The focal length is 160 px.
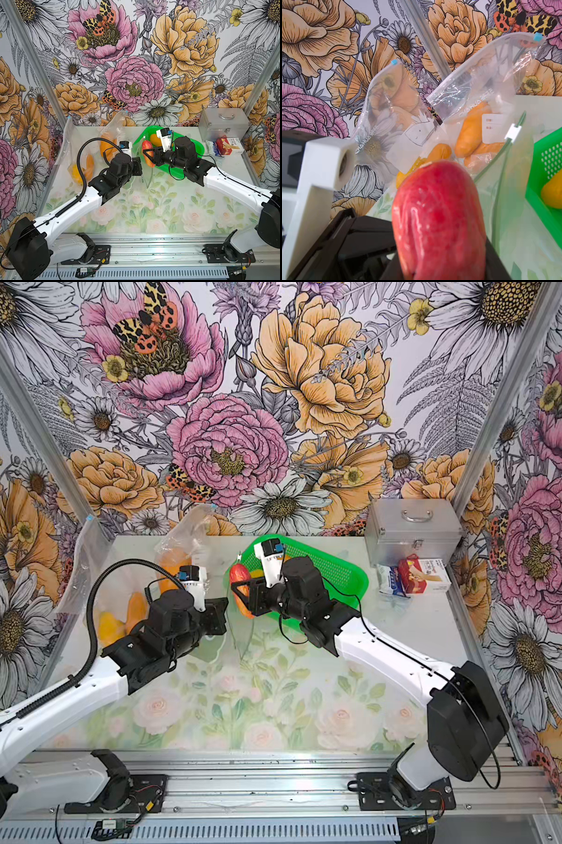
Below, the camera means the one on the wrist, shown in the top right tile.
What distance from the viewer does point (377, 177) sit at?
0.66 m

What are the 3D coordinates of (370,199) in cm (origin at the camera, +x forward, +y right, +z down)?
(66.8, -20.5, 22.6)

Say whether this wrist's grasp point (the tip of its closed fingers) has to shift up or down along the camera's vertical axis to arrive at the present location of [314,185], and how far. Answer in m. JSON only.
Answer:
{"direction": "up", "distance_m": 0.028}

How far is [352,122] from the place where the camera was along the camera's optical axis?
0.59 meters

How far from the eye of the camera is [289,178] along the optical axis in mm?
110

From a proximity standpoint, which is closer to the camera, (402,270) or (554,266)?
(402,270)

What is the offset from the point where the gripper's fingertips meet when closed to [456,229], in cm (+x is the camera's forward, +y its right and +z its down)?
(-3.3, -0.1, -2.2)

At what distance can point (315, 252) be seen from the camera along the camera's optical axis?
0.12 metres

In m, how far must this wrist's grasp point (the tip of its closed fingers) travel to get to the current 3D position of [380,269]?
0.07

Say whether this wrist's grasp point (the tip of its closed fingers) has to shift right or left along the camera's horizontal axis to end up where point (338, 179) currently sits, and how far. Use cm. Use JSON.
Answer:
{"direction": "left", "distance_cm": 6.8}

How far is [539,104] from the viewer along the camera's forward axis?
16.43 inches

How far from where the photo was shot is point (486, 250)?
2.73 inches

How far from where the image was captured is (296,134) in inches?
4.60

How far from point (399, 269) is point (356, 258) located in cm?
7.3

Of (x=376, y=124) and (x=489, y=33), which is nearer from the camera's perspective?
(x=376, y=124)

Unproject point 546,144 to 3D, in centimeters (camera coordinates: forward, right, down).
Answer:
(25.9, 23.0, 0.7)

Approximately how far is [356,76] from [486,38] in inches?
16.84

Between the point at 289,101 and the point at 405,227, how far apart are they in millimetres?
593

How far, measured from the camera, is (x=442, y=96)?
301 millimetres

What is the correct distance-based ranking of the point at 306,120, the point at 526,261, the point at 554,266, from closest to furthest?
1. the point at 554,266
2. the point at 526,261
3. the point at 306,120

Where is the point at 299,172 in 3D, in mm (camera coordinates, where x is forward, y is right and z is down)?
(109, -74, 19)

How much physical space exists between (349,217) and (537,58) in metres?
0.51

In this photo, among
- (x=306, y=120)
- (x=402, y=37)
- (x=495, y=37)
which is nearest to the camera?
(x=495, y=37)

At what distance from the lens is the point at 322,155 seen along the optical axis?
0.348ft

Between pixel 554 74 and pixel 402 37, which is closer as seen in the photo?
pixel 554 74

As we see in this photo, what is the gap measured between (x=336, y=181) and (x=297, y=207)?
0.03 meters
